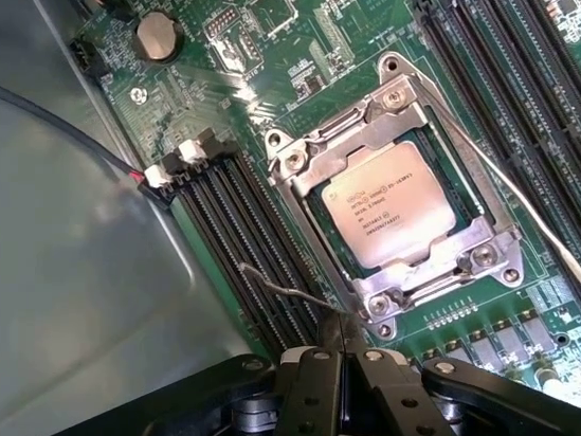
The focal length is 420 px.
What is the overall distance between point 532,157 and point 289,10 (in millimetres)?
110

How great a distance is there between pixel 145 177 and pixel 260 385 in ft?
0.397

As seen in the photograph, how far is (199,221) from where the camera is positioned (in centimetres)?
19.2

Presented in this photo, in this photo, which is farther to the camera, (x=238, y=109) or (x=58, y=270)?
(x=238, y=109)

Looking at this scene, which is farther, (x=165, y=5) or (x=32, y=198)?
(x=165, y=5)

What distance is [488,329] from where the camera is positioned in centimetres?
16.6

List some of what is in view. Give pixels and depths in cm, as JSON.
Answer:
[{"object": "cpu", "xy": [388, 204], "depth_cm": 16.2}, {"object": "case wall", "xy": [64, 292], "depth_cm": 13.7}, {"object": "motherboard", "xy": [284, 50], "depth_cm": 17.1}]

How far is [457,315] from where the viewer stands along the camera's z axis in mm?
168

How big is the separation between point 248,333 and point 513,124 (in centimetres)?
14.6

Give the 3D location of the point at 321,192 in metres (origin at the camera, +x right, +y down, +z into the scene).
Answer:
(0.013, -0.011, 0.172)

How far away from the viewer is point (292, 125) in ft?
0.577

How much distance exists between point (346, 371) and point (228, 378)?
34mm

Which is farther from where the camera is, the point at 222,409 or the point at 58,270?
the point at 58,270

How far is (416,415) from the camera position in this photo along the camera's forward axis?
0.255 ft

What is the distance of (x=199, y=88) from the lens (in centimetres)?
18.6

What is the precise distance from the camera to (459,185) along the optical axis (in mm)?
156

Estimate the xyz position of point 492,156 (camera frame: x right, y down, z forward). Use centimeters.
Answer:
(7.5, -2.3, 15.1)

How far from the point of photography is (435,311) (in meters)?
0.171
